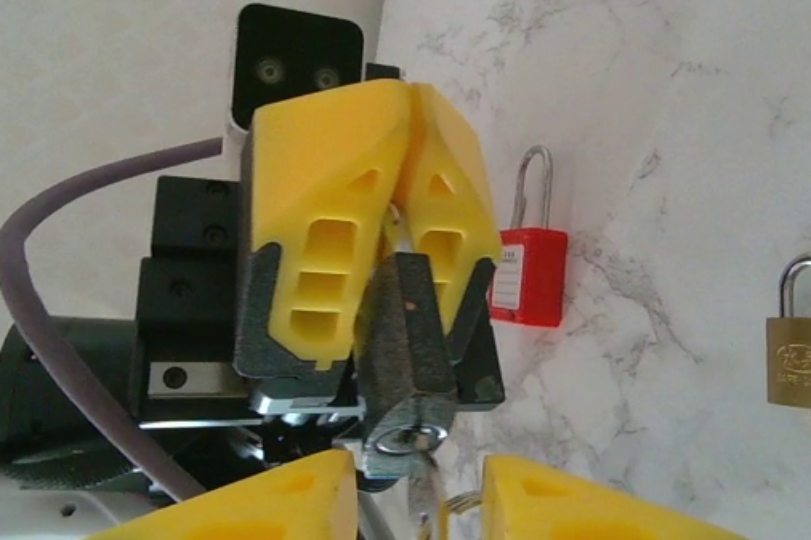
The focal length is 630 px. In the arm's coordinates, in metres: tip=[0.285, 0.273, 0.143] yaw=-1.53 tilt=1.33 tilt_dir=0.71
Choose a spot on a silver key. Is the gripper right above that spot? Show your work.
Silver key: at (423, 511)
Going straight down, the gripper lands: right of the image
Gap right in the image ~ -0.011 m
Gap up in the image ~ -0.004 m
Image right, in the arm's axes = (cos(yaw), sin(yaw)) = (cos(-1.53), sin(-1.53)) = (0.041, -0.999)
Image up, in the arm's axes = (-sin(yaw), cos(yaw)) = (0.999, 0.041)
Move = gap right * image right + gap up * image up = -0.011 * (0.041, -0.999) + (-0.004) * (0.999, 0.041) = (-0.004, 0.011) m
New position = tip + move = (0.285, 0.273) + (-0.004, 0.011) = (0.281, 0.284) m
Length of the move = sqrt((-0.004)**2 + 0.011**2) = 0.012 m
Lined up (within 0.02 m)? 0.012 < 0.02, so yes
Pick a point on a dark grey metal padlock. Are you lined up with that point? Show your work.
Dark grey metal padlock: at (412, 358)
Going straight down, the gripper lands: right of the image
Gap right in the image ~ 0.002 m
Gap up in the image ~ 0.019 m
Image right, in the arm's axes = (cos(yaw), sin(yaw)) = (cos(-1.53), sin(-1.53)) = (0.041, -0.999)
Image up, in the arm's axes = (-sin(yaw), cos(yaw)) = (0.999, 0.041)
Move = gap right * image right + gap up * image up = 0.002 * (0.041, -0.999) + 0.019 * (0.999, 0.041) = (0.019, -0.001) m
New position = tip + move = (0.285, 0.273) + (0.019, -0.001) = (0.304, 0.272) m
Length of the move = sqrt(0.019**2 + (-0.001)**2) = 0.019 m
Lined up (within 0.02 m)? 0.019 < 0.02, so yes
